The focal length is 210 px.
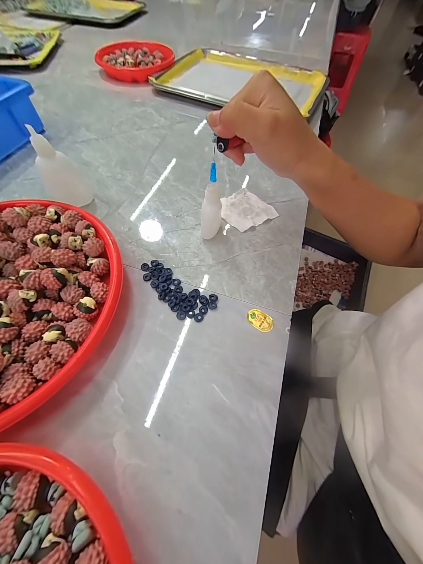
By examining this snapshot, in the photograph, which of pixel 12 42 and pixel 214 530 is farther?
pixel 12 42

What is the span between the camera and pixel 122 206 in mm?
282

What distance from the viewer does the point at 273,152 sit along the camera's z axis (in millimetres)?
178

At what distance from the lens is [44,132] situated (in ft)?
1.19

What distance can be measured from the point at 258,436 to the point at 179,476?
6.6cm

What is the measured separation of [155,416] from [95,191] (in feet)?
0.97

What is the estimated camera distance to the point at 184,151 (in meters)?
0.35

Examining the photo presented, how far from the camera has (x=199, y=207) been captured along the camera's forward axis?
28.6 cm

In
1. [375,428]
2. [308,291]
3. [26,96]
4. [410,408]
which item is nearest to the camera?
[410,408]

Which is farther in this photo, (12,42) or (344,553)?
(12,42)

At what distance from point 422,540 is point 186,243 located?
12.29 inches

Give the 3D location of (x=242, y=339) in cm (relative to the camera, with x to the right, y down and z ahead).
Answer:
(3.1, 5.6, 20.1)

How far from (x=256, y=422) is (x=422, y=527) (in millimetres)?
133

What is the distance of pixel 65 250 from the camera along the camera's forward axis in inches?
7.94

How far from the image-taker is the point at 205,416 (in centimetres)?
17.0

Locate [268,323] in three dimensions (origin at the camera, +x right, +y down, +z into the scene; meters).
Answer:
(0.058, 0.042, 0.208)

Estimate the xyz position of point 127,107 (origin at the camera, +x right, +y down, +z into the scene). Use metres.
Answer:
(-0.167, -0.346, 0.411)

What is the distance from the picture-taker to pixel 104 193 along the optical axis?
294 mm

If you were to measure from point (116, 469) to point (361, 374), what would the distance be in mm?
261

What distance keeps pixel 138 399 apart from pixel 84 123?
0.47m

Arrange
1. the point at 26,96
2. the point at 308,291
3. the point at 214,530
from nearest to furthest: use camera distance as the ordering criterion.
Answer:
the point at 214,530 < the point at 26,96 < the point at 308,291

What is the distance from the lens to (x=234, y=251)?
251mm

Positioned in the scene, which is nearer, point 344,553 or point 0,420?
point 0,420
